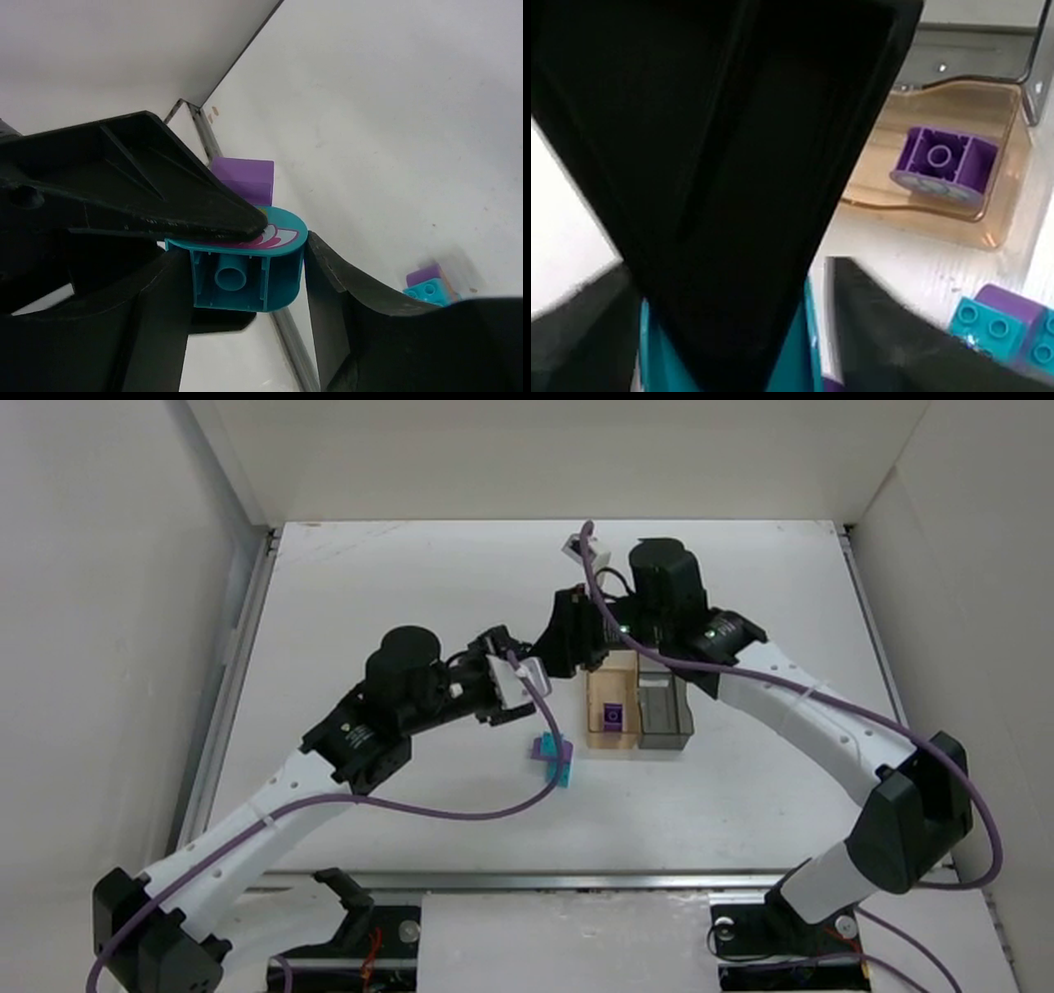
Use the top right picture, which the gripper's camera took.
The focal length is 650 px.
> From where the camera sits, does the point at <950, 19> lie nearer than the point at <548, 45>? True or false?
False
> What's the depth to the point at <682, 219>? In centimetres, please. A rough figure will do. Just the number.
11
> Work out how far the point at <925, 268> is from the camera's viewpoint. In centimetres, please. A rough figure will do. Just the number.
41
